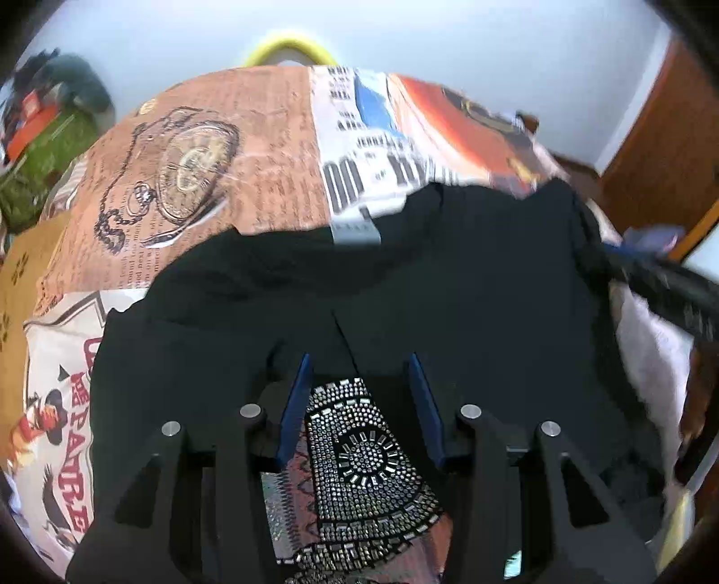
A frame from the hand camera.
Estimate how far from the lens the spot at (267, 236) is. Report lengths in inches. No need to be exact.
6in
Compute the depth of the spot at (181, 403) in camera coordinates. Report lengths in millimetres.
115mm
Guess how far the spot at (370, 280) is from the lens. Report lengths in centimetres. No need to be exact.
15cm
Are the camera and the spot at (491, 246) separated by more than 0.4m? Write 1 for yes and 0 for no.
0
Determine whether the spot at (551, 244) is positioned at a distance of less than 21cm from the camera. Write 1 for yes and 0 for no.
1
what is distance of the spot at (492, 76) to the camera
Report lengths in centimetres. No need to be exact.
90cm
